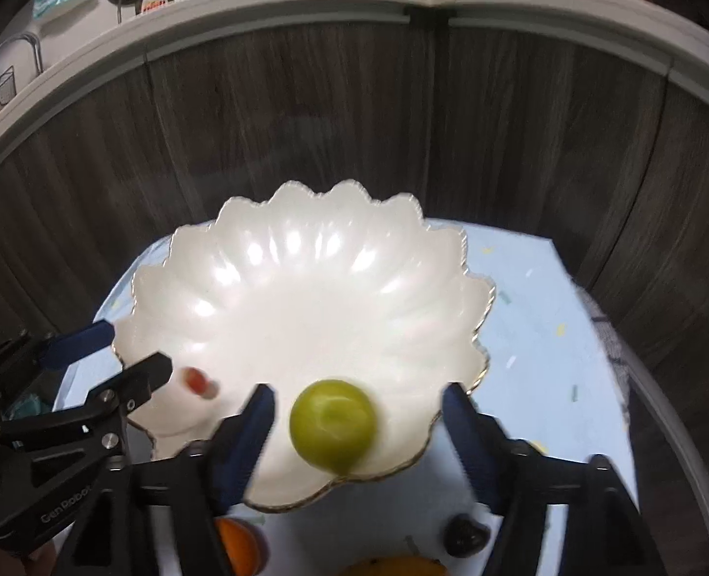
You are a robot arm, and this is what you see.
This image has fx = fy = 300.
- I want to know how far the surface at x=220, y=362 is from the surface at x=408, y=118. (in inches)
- approximately 19.1 in
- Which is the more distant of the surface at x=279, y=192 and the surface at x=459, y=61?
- the surface at x=459, y=61
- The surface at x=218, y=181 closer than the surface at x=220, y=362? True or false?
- false
